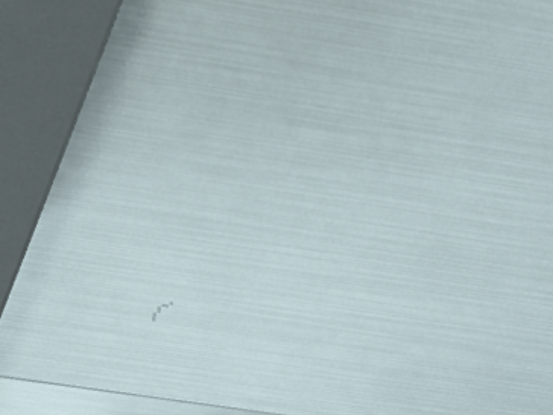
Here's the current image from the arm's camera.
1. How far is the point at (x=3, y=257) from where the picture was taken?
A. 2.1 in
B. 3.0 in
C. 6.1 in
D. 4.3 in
C
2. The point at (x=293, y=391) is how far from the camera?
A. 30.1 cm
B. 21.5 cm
B
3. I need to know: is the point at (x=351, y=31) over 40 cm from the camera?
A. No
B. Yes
A
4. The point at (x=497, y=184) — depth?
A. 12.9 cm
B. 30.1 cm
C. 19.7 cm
C
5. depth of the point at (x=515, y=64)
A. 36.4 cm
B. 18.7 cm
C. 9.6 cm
B
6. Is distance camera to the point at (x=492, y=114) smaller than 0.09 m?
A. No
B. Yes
A
